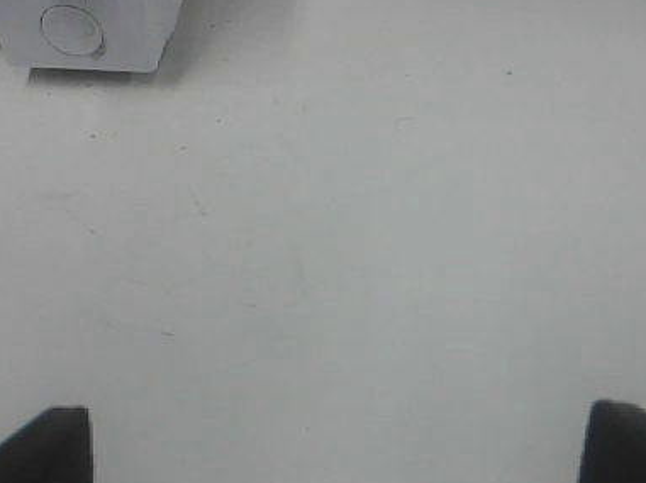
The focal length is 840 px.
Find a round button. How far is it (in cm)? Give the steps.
Pixel: (72, 31)
Endpoints: (43, 30), (100, 30)
Span in pixels = 100 - 43 = 57 px
Real span: about 3.4 cm
Distance from the camera = focal length * real span / span in pixels = 840 * 3.4 / 57 = 50.1 cm
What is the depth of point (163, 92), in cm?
53.5
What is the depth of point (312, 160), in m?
0.498
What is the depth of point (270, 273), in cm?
44.5
